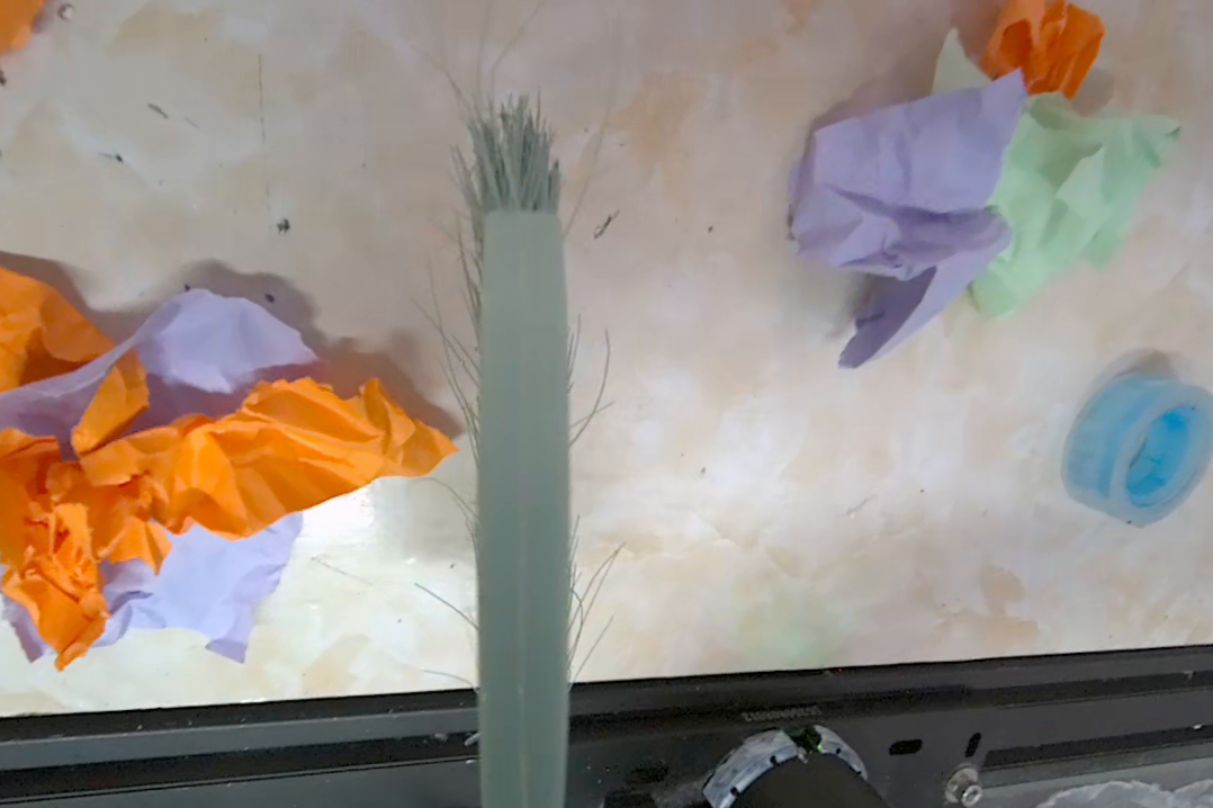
check: width of the blue tape roll < 2 centimeters? Answer yes or no.
No

From where this photo was taken, how far away is the blue tape roll? No need to be exact.
26 centimeters

